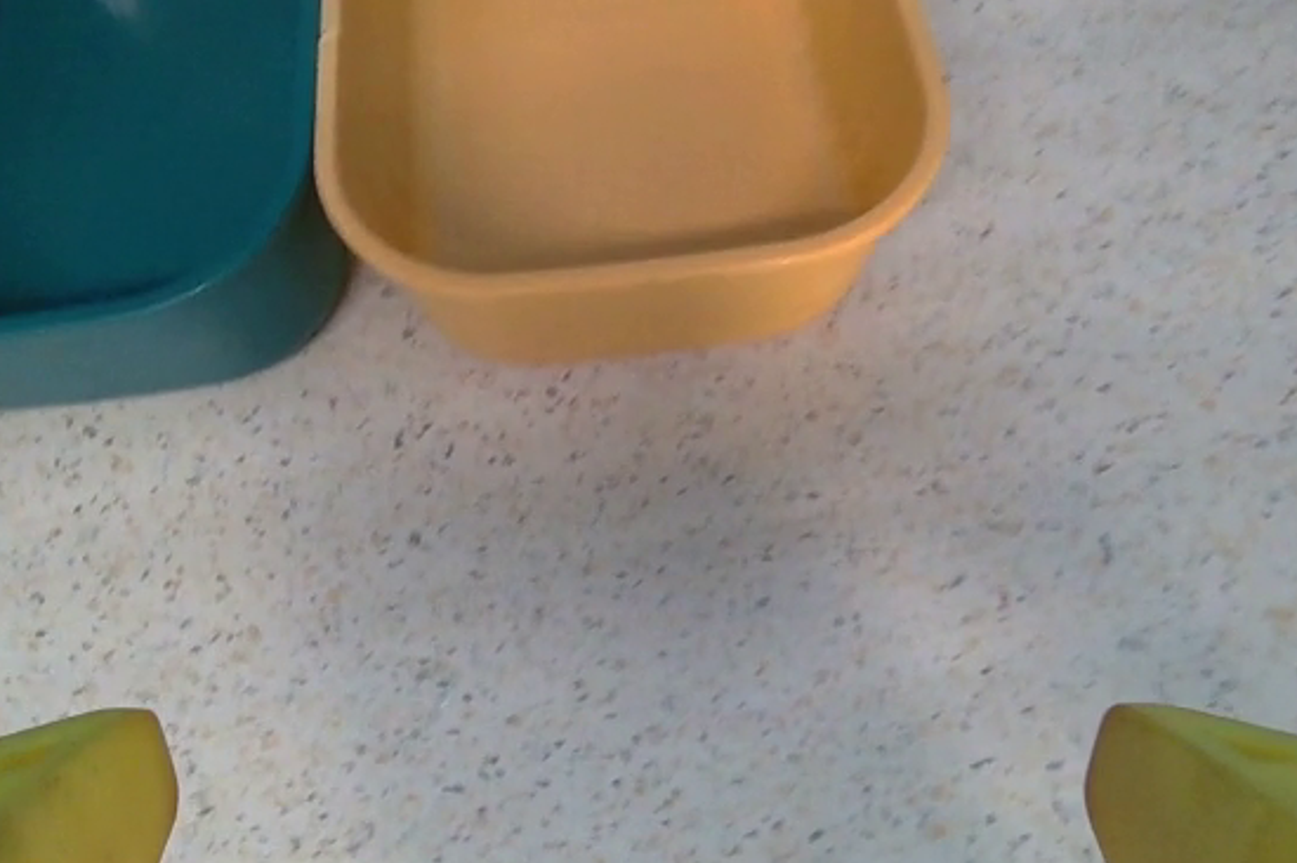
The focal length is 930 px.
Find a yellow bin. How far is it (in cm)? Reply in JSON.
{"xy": [635, 93], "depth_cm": 32.1}
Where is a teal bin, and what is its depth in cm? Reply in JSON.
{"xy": [88, 218], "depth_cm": 31.3}
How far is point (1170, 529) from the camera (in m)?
0.252
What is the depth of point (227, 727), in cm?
24.5
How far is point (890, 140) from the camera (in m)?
0.259
